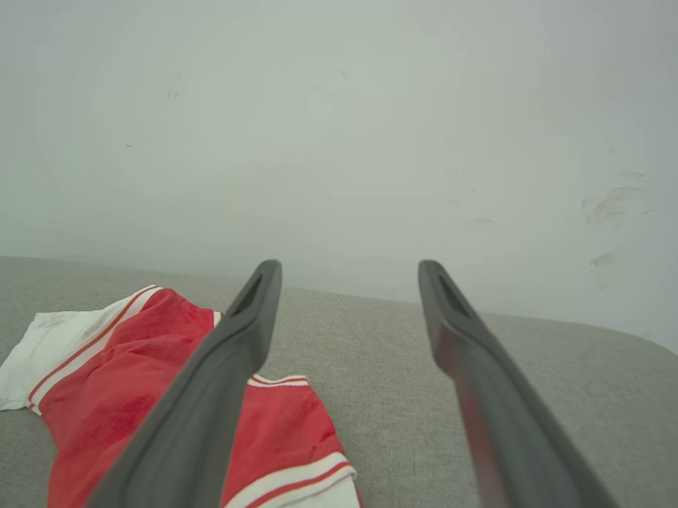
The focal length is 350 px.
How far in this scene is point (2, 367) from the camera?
30.4cm

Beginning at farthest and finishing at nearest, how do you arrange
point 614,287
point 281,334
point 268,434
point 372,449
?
point 614,287
point 281,334
point 372,449
point 268,434

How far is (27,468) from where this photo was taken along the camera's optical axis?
0.735ft

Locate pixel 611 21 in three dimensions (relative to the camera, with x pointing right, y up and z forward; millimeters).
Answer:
(380, 325, 447)

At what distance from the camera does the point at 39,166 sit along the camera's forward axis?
69.3cm

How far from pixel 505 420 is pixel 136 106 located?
73.9cm

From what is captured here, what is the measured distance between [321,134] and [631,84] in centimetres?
46.7

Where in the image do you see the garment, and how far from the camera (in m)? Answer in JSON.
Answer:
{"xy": [115, 373], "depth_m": 0.247}

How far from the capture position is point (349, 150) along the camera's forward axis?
574 millimetres

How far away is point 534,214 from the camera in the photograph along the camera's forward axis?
0.557 m

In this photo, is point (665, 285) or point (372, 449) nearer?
point (372, 449)

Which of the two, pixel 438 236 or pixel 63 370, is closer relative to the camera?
pixel 63 370

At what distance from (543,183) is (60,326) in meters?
0.676

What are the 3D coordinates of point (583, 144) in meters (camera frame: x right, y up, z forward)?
(0.374, 0.169, 0.508)

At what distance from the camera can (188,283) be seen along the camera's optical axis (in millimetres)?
486

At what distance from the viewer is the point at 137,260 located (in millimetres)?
733

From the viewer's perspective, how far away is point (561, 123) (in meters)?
0.504

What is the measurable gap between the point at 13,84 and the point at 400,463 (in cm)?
91.4
